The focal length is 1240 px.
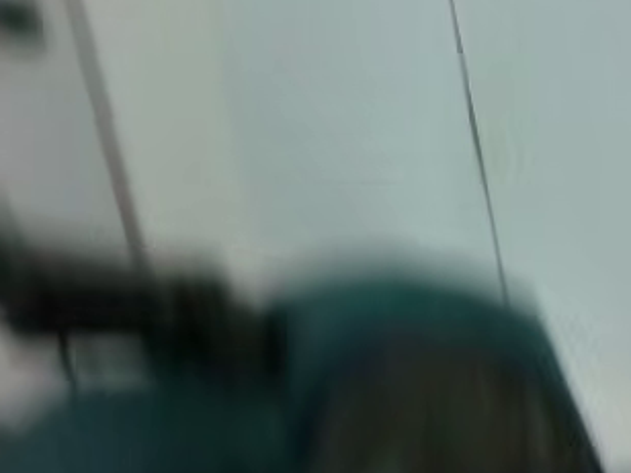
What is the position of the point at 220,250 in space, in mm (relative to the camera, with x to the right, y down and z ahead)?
(-97, 14, 1290)

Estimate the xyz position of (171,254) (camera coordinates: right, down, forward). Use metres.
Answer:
(-0.164, 0.020, 1.442)

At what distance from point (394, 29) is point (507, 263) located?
17.7 cm

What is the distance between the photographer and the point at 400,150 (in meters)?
0.893

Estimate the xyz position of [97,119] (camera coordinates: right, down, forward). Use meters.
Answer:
(-0.254, -0.138, 1.475)

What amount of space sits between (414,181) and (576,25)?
9.42 inches

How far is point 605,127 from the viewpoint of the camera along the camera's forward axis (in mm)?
686

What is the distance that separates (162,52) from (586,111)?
2.104 feet

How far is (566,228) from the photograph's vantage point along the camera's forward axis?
2.466 ft

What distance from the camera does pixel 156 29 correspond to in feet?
4.079

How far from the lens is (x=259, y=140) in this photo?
110.7 centimetres

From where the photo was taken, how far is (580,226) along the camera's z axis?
739 mm

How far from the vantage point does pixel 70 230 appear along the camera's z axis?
4.911 ft

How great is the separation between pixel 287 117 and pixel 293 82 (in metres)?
0.040

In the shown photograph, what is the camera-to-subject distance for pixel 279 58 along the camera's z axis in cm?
101.3

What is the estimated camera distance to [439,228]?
2.898 ft

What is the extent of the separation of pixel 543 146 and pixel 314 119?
291 mm
